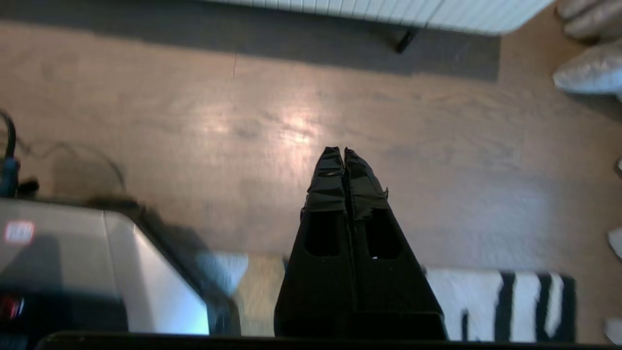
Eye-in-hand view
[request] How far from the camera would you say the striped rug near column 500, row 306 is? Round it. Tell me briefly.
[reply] The depth of the striped rug near column 500, row 306 is 25 inches.
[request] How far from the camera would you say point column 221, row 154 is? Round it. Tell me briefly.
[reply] The depth of point column 221, row 154 is 25 inches.
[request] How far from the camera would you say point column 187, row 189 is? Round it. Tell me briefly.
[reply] The depth of point column 187, row 189 is 24 inches.
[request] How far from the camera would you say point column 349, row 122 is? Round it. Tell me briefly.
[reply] The depth of point column 349, row 122 is 25 inches.
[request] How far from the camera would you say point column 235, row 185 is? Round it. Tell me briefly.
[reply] The depth of point column 235, row 185 is 25 inches.
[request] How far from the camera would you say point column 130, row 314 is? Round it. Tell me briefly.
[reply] The depth of point column 130, row 314 is 15 inches.
